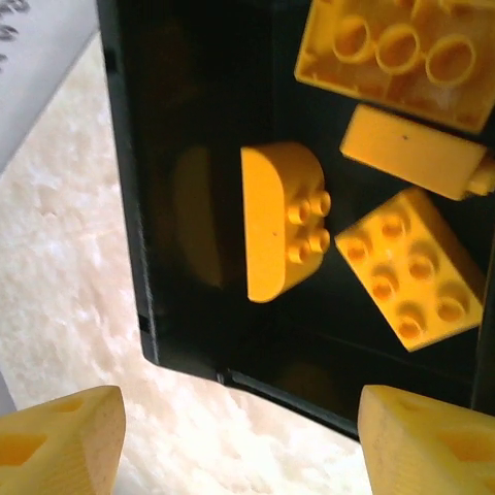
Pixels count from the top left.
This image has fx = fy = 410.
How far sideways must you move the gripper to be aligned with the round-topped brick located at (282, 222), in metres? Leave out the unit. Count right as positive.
+0.016
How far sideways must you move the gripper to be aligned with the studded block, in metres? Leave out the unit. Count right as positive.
+0.057
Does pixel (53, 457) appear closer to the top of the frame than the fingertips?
no
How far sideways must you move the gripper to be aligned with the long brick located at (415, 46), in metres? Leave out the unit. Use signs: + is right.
+0.048
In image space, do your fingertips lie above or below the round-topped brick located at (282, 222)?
below
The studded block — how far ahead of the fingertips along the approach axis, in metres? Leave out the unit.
0.051
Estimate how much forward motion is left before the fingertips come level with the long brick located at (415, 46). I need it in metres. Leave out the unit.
0.056
